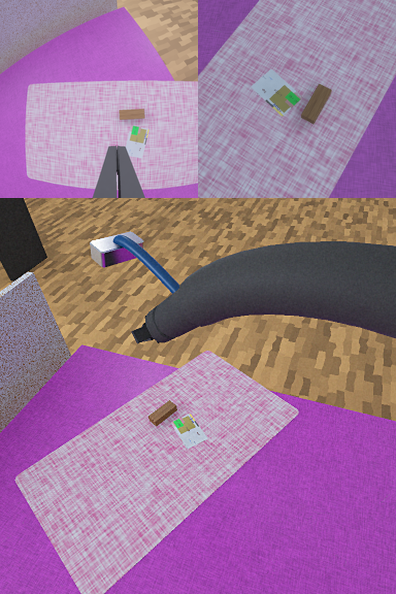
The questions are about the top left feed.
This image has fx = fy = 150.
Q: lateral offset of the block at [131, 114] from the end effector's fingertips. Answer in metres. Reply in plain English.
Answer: Relative to the jaws, the side-to-side position of the block at [131, 114] is 0.059 metres right.
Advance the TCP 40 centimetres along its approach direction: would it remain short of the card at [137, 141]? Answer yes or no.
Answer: No.
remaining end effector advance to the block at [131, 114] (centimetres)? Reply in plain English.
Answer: Moving straight along its axis, the tool tip reaches the level of the block at [131, 114] after 21.2 centimetres.
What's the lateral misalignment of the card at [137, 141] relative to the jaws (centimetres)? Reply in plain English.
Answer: Laterally, the card at [137, 141] lies away from the gripper tips by 7.8 centimetres right.
